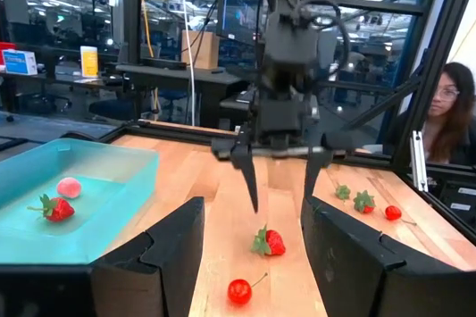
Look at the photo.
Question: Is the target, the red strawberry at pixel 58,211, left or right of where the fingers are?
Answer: left

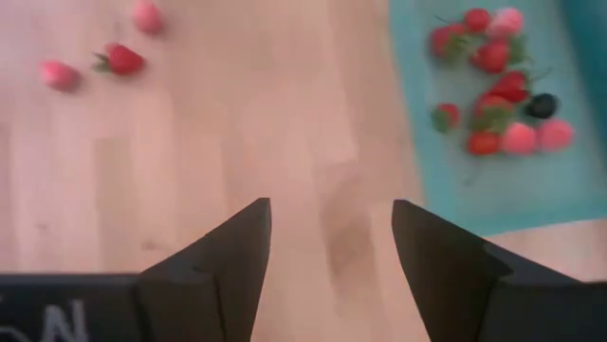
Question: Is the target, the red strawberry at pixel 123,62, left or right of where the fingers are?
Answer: left

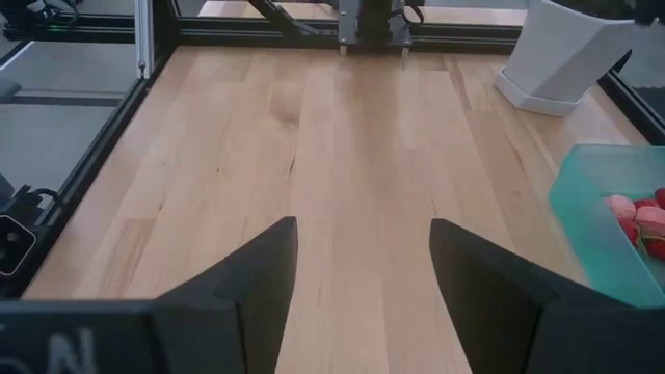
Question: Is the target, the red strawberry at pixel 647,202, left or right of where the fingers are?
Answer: right

